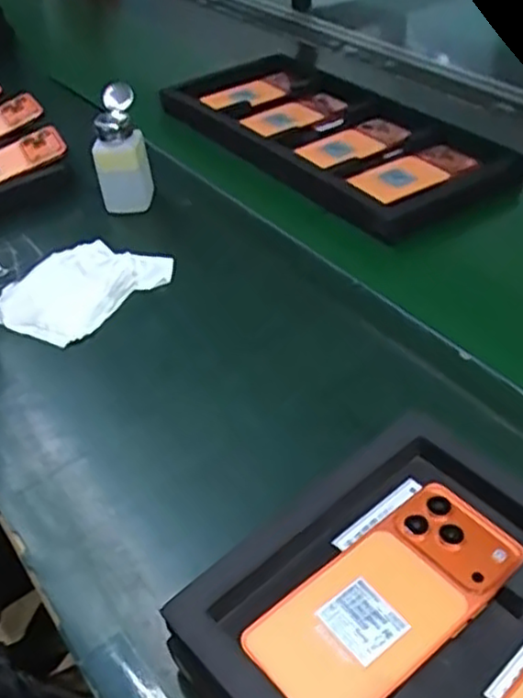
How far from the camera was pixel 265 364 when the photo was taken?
629 mm

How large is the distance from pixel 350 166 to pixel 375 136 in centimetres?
9.6

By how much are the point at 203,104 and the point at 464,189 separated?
431mm

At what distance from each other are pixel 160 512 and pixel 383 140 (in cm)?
61.6

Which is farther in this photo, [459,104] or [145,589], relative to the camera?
[459,104]

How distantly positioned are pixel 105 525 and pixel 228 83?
80.3cm

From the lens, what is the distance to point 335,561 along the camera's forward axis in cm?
41.0

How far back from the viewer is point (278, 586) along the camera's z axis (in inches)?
16.29

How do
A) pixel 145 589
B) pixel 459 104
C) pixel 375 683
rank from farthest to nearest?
pixel 459 104 → pixel 145 589 → pixel 375 683

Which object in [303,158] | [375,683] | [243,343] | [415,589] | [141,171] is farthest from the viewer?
[303,158]

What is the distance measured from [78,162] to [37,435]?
43.9 centimetres

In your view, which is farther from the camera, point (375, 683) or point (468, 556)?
point (468, 556)

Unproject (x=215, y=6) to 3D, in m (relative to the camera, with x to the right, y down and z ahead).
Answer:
(-0.100, -0.737, 1.538)

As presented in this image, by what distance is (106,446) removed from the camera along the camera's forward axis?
22.33 inches

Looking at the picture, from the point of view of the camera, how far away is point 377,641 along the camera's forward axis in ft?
1.219

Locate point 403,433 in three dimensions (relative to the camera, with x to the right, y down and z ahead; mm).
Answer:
(95, 57, 464)

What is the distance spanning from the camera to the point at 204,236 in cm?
82.3

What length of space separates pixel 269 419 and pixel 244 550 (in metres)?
0.181

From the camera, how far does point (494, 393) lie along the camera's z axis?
584 millimetres

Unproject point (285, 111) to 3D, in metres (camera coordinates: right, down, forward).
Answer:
(0.034, -0.336, 1.002)

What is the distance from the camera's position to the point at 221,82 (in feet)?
3.606

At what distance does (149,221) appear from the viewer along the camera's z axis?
852 mm

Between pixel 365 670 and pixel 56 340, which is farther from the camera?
pixel 56 340
